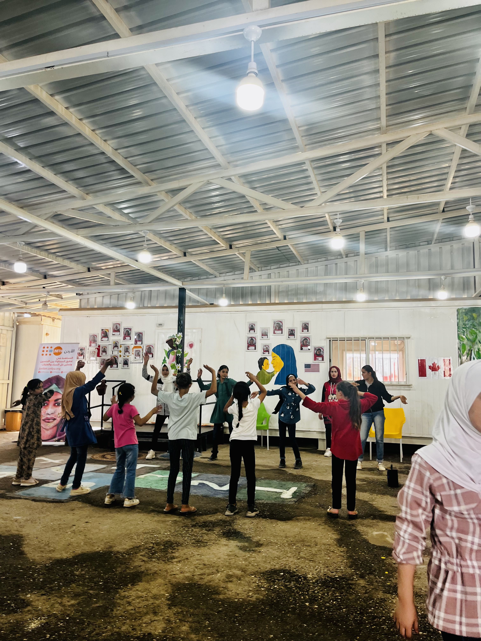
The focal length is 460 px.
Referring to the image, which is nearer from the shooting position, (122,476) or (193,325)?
(122,476)

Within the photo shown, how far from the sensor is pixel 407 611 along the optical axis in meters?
1.43

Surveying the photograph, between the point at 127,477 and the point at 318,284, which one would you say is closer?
the point at 127,477

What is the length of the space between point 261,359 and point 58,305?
27.0 feet

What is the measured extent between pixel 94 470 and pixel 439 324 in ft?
24.6

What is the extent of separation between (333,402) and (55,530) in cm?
304

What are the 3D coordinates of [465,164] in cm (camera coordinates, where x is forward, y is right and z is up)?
(751, 370, 256)

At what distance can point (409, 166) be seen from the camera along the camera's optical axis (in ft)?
24.3

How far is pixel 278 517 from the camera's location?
494 cm

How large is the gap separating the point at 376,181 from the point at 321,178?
1.16 m

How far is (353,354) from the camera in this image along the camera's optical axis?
10.4 m

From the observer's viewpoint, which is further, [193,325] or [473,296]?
[193,325]

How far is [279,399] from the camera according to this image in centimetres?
811

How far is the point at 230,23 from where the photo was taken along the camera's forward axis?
290 cm

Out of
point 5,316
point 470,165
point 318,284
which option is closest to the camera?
point 470,165

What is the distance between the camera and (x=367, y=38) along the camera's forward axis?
14.4 ft

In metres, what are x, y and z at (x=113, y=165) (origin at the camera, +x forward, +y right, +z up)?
(6.04, -1.68, 2.05)

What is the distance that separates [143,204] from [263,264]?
511cm

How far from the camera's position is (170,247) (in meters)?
9.52

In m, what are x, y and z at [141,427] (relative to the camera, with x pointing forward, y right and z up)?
(10.84, -2.34, -2.54)

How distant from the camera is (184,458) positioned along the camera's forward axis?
4926mm

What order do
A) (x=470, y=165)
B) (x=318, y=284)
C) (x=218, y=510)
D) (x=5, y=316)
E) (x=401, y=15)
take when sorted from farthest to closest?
1. (x=5, y=316)
2. (x=318, y=284)
3. (x=470, y=165)
4. (x=218, y=510)
5. (x=401, y=15)

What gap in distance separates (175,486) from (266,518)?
1.81 meters
